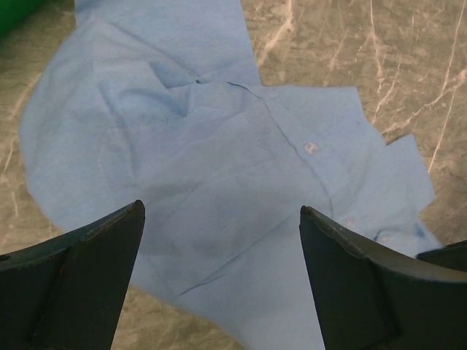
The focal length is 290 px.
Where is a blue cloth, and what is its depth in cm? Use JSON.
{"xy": [149, 109], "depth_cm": 25.2}
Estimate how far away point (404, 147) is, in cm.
35.1
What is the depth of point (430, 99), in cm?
36.5
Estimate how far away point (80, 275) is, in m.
0.089
